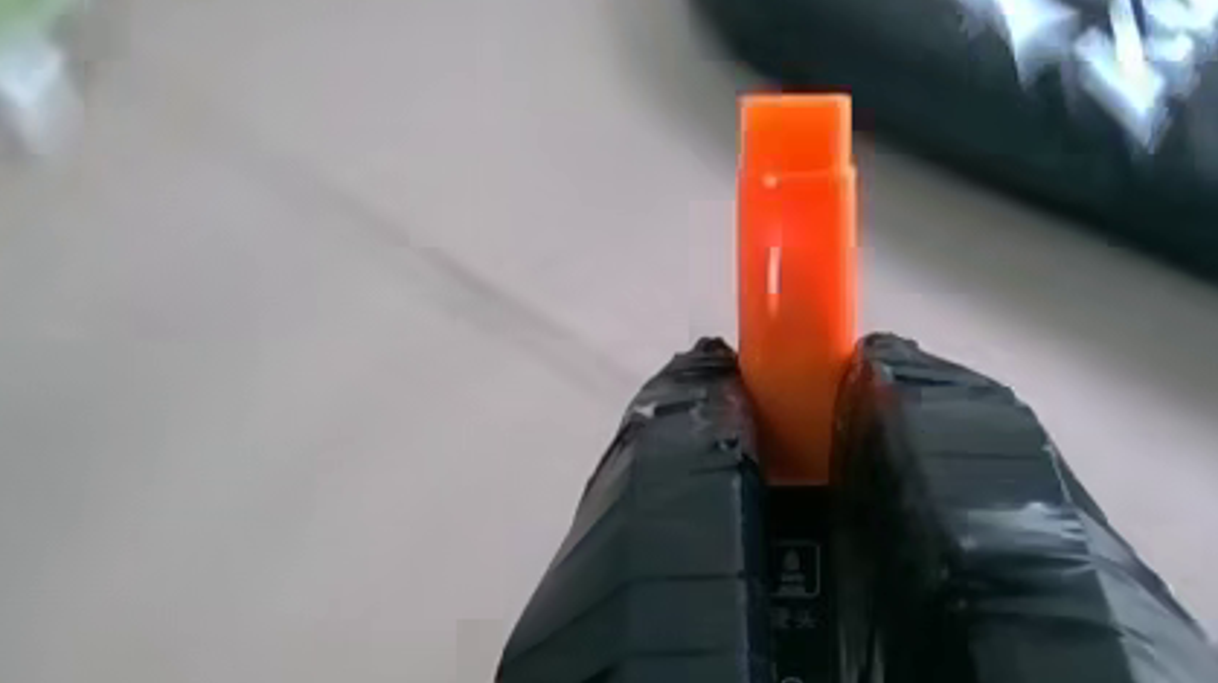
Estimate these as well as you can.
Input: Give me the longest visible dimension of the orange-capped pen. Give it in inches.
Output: approximately 1.2 inches
